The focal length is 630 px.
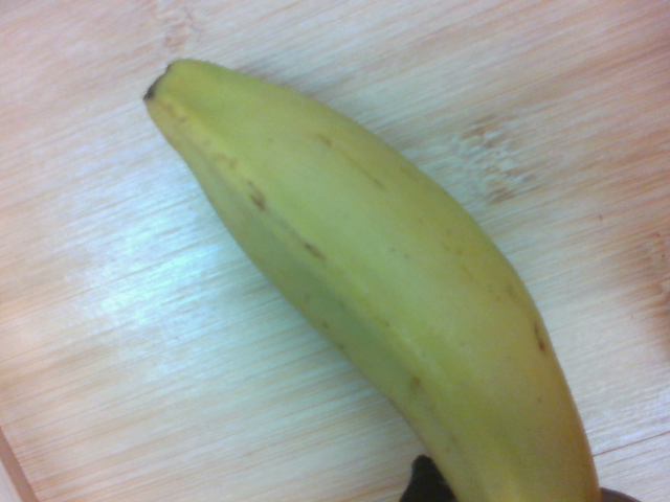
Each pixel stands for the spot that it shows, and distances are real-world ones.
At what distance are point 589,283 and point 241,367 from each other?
89 mm

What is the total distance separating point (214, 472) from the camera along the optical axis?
169mm

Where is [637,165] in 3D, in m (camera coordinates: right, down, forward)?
(0.071, -0.020, 0.150)

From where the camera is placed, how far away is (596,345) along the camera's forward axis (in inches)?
6.25

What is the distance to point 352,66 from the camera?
0.149 m

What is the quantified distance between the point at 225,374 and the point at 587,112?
0.109 meters

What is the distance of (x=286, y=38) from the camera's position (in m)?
0.149

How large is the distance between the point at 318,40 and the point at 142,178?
5.4 centimetres

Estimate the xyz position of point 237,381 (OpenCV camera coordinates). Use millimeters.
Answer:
(-25, 34, 165)

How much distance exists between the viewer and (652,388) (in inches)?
6.31

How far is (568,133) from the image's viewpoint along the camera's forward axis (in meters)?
0.149

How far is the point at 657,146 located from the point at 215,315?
114 mm

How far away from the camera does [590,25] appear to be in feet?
0.478

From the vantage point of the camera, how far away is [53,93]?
0.153 meters

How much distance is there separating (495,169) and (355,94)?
0.124ft

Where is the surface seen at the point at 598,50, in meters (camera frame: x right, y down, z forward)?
(0.060, -0.046, 0.146)

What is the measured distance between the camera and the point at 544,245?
15.4 centimetres

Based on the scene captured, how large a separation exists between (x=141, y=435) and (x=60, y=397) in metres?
0.023
